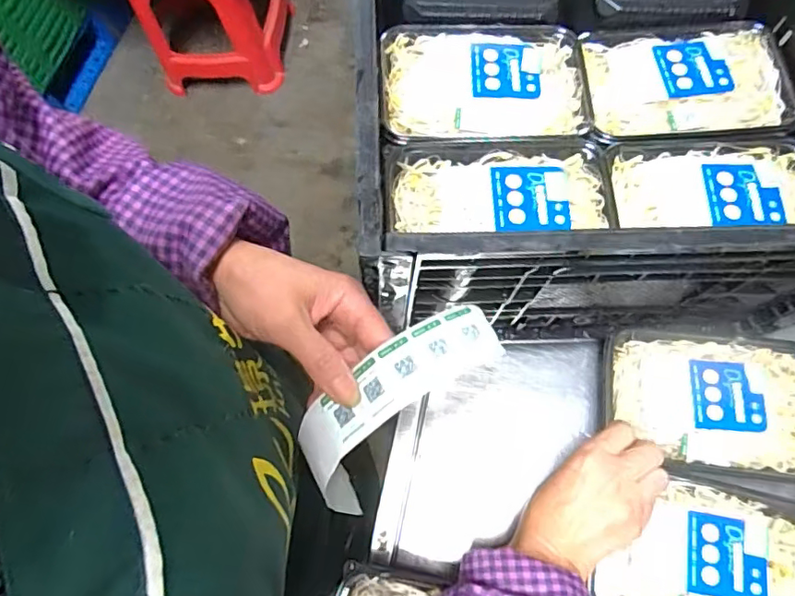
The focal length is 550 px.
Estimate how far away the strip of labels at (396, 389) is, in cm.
32.9
